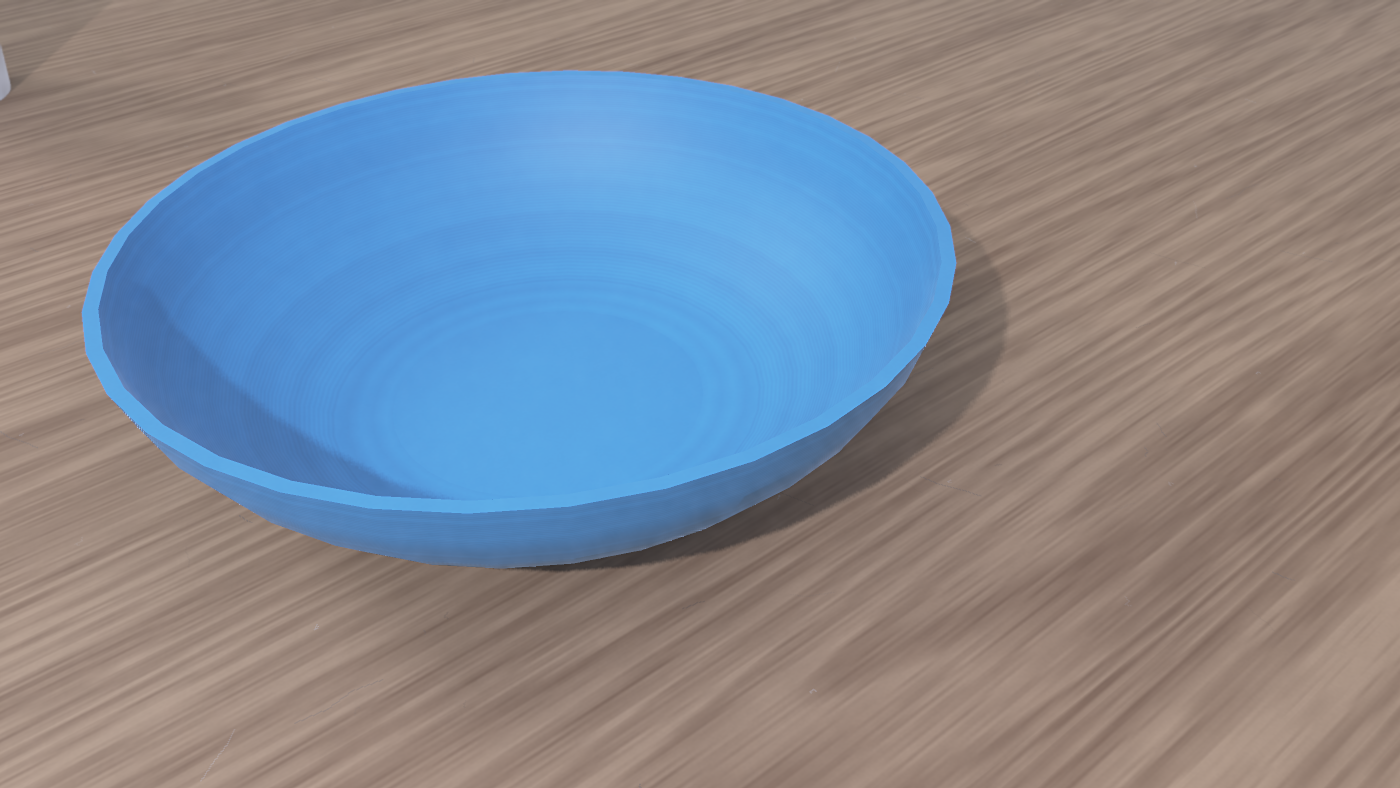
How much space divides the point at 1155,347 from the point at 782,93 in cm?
18.6

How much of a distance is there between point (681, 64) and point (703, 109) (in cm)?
14.7

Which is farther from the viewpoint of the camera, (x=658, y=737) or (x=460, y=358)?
(x=460, y=358)

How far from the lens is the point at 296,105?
43.6cm

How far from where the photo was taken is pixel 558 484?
261 mm

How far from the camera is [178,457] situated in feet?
0.674

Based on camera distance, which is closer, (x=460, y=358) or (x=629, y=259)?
(x=460, y=358)

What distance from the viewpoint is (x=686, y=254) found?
32.3 cm

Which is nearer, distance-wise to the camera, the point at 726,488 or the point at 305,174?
the point at 726,488

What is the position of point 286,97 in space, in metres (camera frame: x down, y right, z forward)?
(-0.109, -0.152, 0.442)

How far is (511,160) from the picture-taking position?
334 mm

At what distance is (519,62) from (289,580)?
278 mm

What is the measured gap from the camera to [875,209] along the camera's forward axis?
0.290 metres

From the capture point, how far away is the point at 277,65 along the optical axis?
18.39 inches

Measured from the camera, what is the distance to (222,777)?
20.7 centimetres

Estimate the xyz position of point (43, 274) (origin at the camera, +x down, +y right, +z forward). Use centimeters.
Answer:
(-3.4, -18.7, 34.2)

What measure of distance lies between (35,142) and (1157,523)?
0.379 meters

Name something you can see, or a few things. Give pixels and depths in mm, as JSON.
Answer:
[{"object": "bowl", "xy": [521, 312], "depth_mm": 316}]
